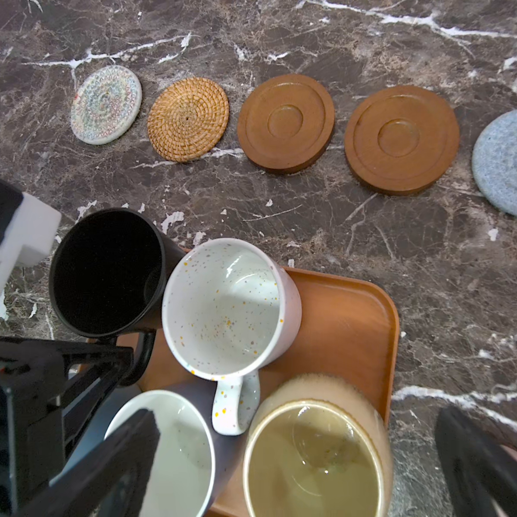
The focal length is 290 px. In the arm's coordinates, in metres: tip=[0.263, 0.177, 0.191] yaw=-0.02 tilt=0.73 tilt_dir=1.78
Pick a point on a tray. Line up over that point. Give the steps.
Tray: pixel (350, 329)
Spot straight below the gripper: (324, 375)
Offset right in the image ≈ 0.018 m
Offset up in the image ≈ 0.031 m
Image right, in the arm's axes = (cos(yaw), sin(yaw)) = (cos(-0.02), sin(-0.02)) = (1.000, -0.020)
Image up, in the arm's axes = (-sin(yaw), cos(yaw)) = (0.020, 1.000)
Move = offset right × image right + offset up × image up = 0.018 × (1.000, -0.020) + 0.031 × (0.020, 1.000) = (0.019, 0.031) m
Goal = tip + move = (0.263, 0.177) + (0.019, 0.031) = (0.282, 0.208) m
Length of the move = √(0.019² + 0.031²) = 0.036 m
Lined up already (within 0.02 m)? 0.036 ≥ 0.02, so no
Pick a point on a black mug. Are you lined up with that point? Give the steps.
Black mug: pixel (117, 259)
Spot straight below the gripper: (324, 375)
Offset right in the image ≈ -0.188 m
Offset up in the image ≈ 0.091 m
Image right, in the arm's axes = (cos(yaw), sin(yaw)) = (cos(-0.02), sin(-0.02)) = (1.000, -0.020)
Image up, in the arm's axes = (-sin(yaw), cos(yaw)) = (0.020, 1.000)
Move = offset right × image right + offset up × image up = -0.188 × (1.000, -0.020) + 0.091 × (0.020, 1.000) = (-0.186, 0.095) m
Goal = tip + move = (0.263, 0.177) + (-0.186, 0.095) = (0.077, 0.272) m
Length of the move = √((-0.186)² + 0.095²) = 0.209 m
Lined up (within 0.02 m)? 0.209 ≥ 0.02, so no
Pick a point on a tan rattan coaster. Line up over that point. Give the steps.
Tan rattan coaster: pixel (189, 112)
Spot straight below the gripper: (324, 375)
Offset right in the image ≈ -0.160 m
Offset up in the image ≈ 0.274 m
Image right, in the arm's axes = (cos(yaw), sin(yaw)) = (cos(-0.02), sin(-0.02)) = (1.000, -0.020)
Image up, in the arm's axes = (-sin(yaw), cos(yaw)) = (0.020, 1.000)
Move = offset right × image right + offset up × image up = -0.160 × (1.000, -0.020) + 0.274 × (0.020, 1.000) = (-0.155, 0.277) m
Goal = tip + move = (0.263, 0.177) + (-0.155, 0.277) = (0.108, 0.454) m
Length of the move = √((-0.155)² + 0.277²) = 0.317 m
Lined up already (within 0.02 m)? 0.317 ≥ 0.02, so no
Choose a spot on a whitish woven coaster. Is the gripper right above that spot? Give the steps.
Whitish woven coaster: pixel (108, 98)
Spot straight below the gripper: (324, 375)
Offset right in the image ≈ -0.275 m
Offset up in the image ≈ 0.311 m
Image right, in the arm's axes = (cos(yaw), sin(yaw)) = (cos(-0.02), sin(-0.02)) = (1.000, -0.020)
Image up, in the arm's axes = (-sin(yaw), cos(yaw)) = (0.020, 1.000)
Move = offset right × image right + offset up × image up = -0.275 × (1.000, -0.020) + 0.311 × (0.020, 1.000) = (-0.269, 0.317) m
Goal = tip + move = (0.263, 0.177) + (-0.269, 0.317) = (-0.006, 0.494) m
Length of the move = √((-0.269)² + 0.317²) = 0.416 m
Lined up (within 0.02 m)? 0.416 ≥ 0.02, so no
